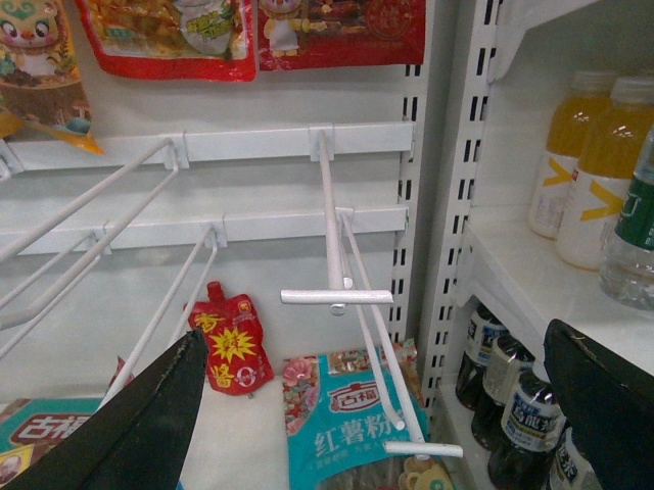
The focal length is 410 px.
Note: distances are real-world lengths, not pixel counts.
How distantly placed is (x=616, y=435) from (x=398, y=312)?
54.7 cm

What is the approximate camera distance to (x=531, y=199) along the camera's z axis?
0.509 meters

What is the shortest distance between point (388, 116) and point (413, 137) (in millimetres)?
38

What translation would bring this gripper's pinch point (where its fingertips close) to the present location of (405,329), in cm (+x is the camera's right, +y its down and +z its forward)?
(9.7, 9.2, 53.6)

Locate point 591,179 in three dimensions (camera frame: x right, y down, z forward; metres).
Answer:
(0.243, -0.073, 0.392)

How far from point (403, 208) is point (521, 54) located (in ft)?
0.680

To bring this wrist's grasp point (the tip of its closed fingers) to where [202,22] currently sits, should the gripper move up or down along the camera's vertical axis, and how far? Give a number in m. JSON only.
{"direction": "up", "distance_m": 0.225}

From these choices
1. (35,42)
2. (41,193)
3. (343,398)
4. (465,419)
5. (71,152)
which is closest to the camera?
(35,42)

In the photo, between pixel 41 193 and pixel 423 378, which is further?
pixel 423 378

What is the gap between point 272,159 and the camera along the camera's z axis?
465 millimetres

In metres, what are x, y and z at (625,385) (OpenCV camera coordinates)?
(0.054, 0.024, 0.076)

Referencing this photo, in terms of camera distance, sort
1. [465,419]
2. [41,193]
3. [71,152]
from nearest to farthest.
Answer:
1. [71,152]
2. [41,193]
3. [465,419]

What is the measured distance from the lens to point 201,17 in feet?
1.165

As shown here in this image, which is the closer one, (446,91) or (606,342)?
(606,342)

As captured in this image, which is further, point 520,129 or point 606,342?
point 520,129

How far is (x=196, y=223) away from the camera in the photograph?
0.465 meters

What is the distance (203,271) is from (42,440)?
27.8 centimetres

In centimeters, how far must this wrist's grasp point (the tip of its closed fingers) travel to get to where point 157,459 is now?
5.1

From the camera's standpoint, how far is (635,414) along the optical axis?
0.074 m

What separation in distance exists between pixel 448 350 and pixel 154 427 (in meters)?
0.626

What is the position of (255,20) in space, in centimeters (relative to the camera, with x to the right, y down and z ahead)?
(-7.1, -20.8, 36.5)

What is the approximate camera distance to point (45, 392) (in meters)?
0.588

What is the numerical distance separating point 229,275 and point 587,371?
488 mm

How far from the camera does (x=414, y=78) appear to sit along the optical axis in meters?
0.454

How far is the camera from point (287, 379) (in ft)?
1.956

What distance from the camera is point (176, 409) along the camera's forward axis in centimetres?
8.2

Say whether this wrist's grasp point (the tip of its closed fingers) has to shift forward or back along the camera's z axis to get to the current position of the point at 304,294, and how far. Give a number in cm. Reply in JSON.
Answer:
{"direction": "forward", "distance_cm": 5.3}
